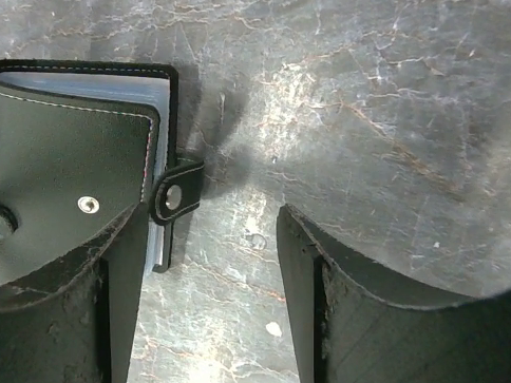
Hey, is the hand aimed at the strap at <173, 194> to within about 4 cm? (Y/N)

Y

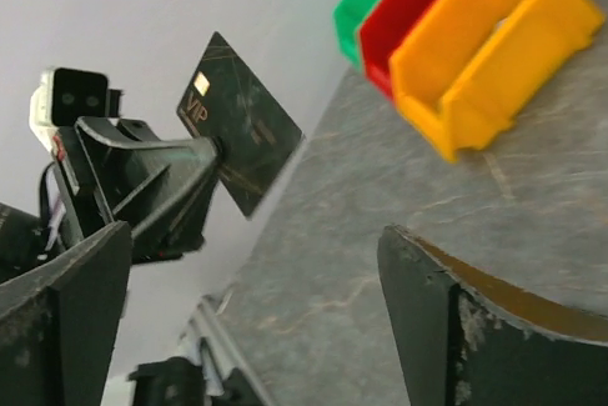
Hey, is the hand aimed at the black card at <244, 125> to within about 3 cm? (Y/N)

N

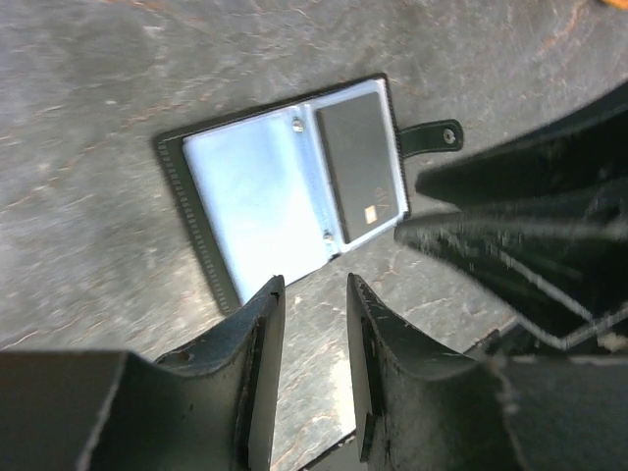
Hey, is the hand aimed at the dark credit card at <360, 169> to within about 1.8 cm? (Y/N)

N

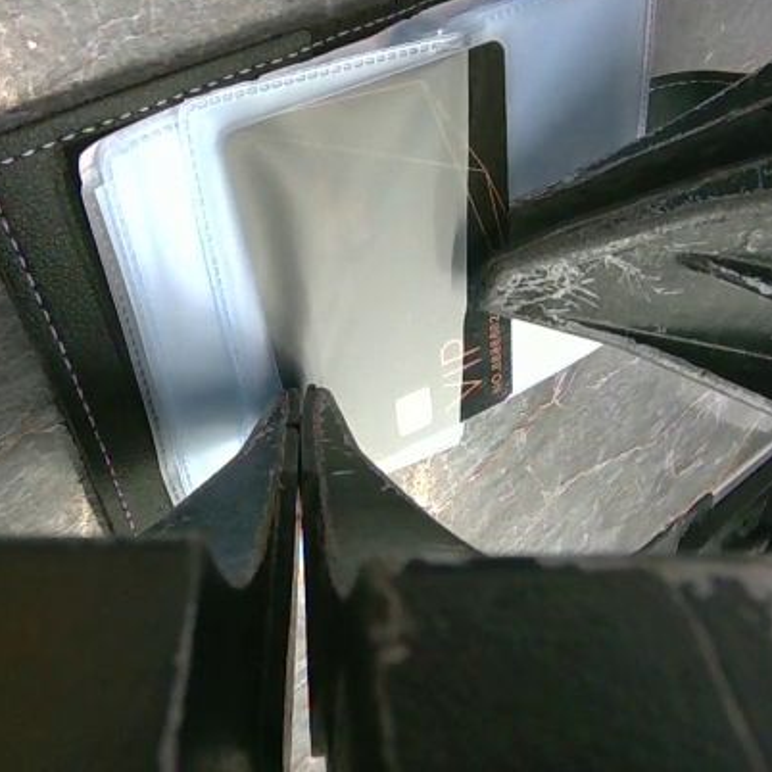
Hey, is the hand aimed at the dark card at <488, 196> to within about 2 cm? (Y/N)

N

